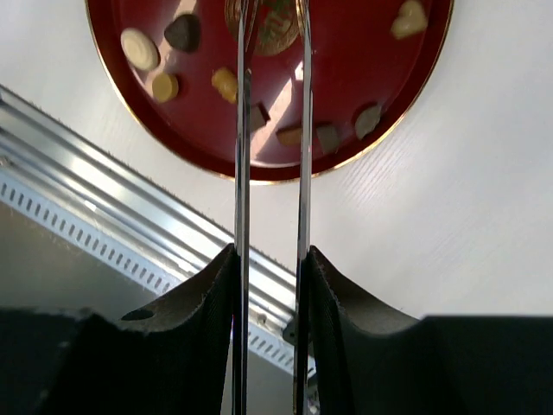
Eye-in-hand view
plate pixel	346,69
metal rail in frame	Yes.
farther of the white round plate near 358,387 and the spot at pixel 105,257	Not in frame.
